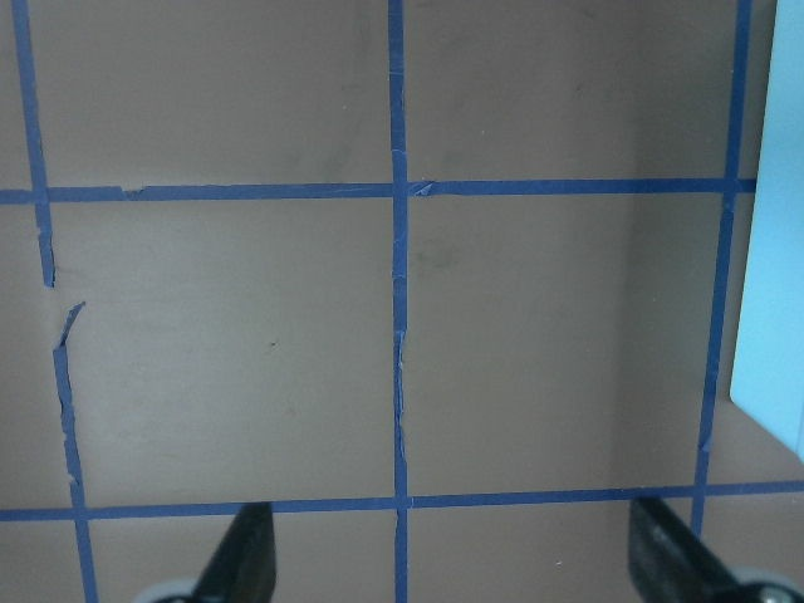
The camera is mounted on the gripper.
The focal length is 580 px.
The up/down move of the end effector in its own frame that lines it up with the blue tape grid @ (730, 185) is 11.2 cm up.
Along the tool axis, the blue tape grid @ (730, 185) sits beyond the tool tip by 27.2 cm.
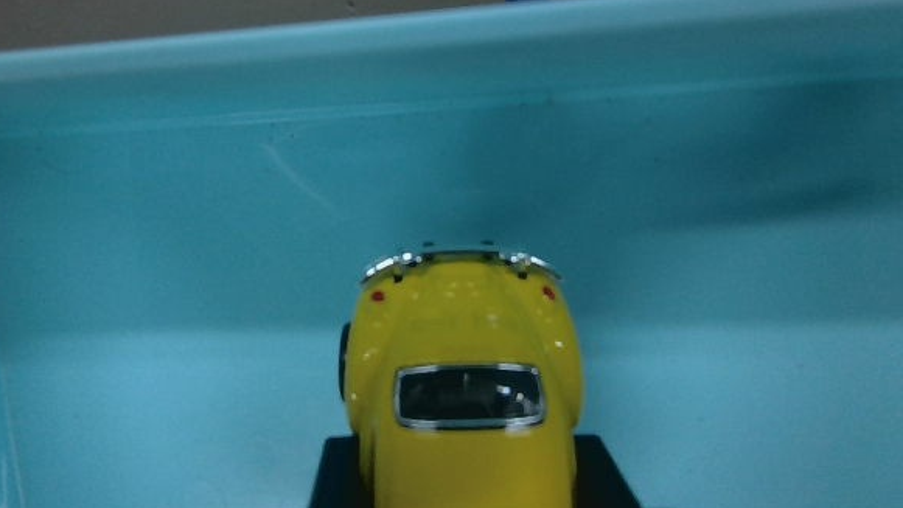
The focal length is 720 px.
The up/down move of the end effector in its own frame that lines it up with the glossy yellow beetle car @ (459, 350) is 3.5 cm up.
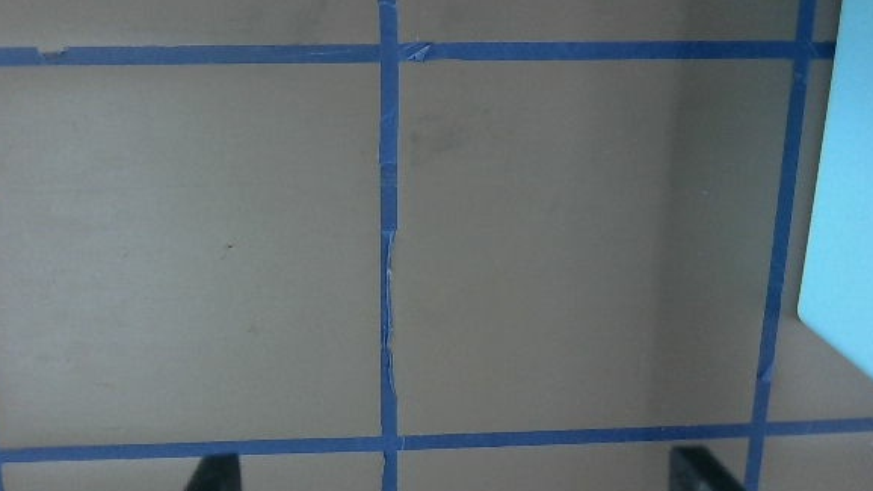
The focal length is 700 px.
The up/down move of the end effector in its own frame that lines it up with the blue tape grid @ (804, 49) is 12.3 cm up.
